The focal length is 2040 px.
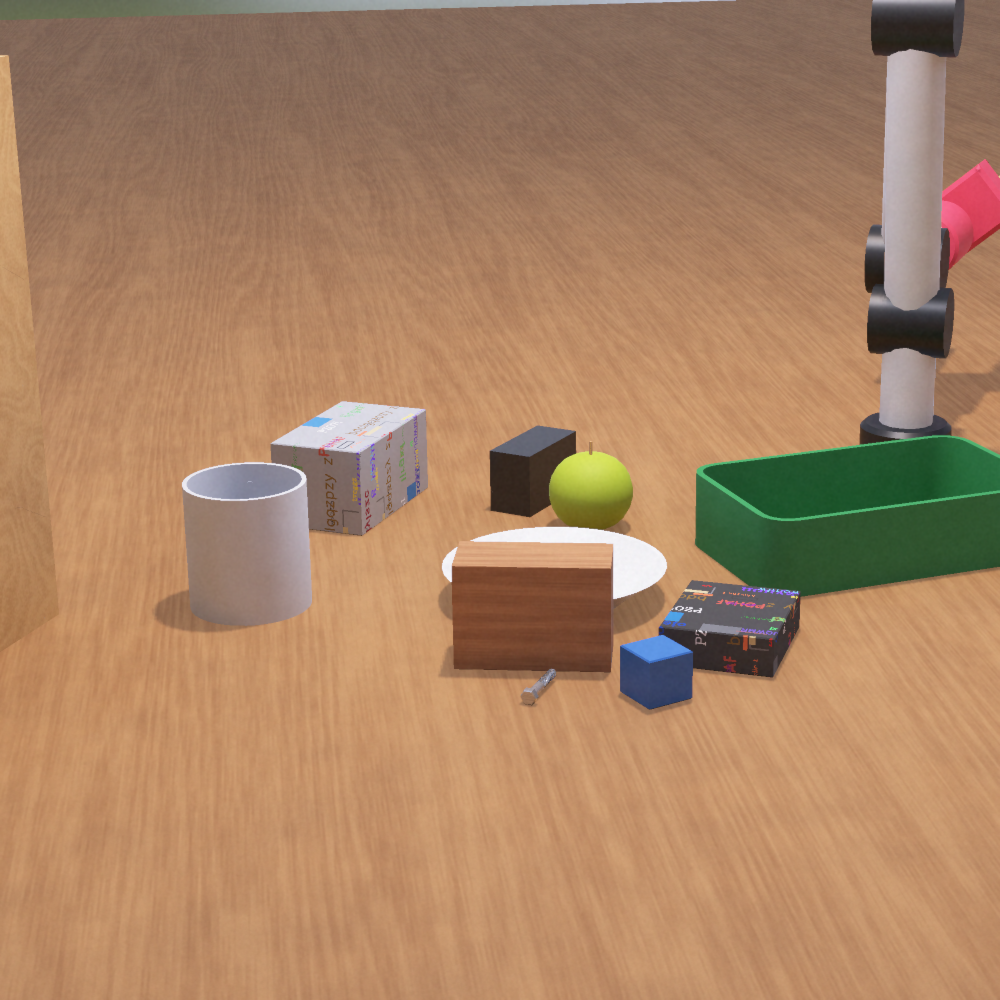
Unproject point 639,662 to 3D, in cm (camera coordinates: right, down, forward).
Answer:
(8.4, 9.8, 122.9)

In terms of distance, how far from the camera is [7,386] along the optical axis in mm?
1310

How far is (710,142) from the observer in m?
3.333

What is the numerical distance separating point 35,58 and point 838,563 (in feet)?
12.056

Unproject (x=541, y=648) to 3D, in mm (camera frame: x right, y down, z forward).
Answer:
(26, 93, 1283)

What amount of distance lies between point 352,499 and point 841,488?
36.9 cm

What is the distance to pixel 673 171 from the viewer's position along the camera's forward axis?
3.070 meters

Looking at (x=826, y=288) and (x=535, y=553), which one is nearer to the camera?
(x=535, y=553)

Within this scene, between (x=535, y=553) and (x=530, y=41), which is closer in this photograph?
(x=535, y=553)

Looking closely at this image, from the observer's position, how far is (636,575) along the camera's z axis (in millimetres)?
1413

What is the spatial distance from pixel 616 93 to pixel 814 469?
2517 mm

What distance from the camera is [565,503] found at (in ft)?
4.965

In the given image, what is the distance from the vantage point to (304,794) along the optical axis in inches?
44.52

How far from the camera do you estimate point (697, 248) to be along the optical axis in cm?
252.7

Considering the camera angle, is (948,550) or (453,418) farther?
(453,418)

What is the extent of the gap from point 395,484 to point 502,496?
83mm

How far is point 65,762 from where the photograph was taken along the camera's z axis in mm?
1174
